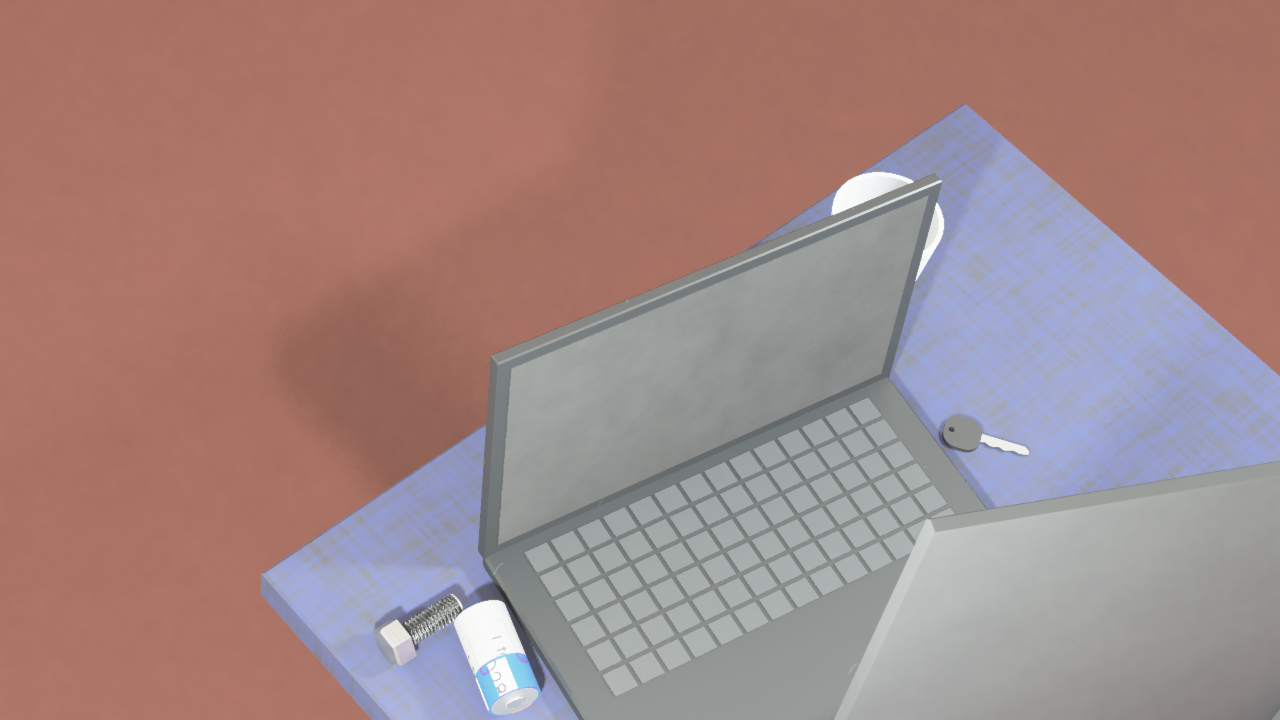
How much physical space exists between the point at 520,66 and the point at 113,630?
2.598ft

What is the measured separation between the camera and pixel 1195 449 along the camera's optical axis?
160.1 centimetres

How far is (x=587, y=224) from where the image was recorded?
245.3cm

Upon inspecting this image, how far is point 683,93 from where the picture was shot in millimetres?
2575

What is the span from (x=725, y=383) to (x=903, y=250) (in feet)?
0.453

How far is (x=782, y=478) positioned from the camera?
152.6 cm

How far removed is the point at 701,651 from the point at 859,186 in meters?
0.332

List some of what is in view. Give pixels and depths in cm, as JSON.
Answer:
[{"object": "laptop", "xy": [719, 477], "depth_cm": 151.9}, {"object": "battery", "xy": [497, 658], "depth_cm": 140.2}]

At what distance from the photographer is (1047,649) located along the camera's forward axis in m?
1.075

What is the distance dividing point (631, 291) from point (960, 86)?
488 millimetres

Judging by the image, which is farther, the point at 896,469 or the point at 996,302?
the point at 996,302

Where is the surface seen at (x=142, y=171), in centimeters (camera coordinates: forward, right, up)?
(241.2, -50.5, 19.1)

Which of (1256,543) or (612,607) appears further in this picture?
(612,607)

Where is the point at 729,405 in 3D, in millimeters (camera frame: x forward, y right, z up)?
(1494, 56, -29)

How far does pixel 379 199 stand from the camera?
7.987 ft

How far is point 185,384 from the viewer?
7.462ft

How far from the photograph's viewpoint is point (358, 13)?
2.575m

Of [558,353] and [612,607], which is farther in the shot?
[612,607]
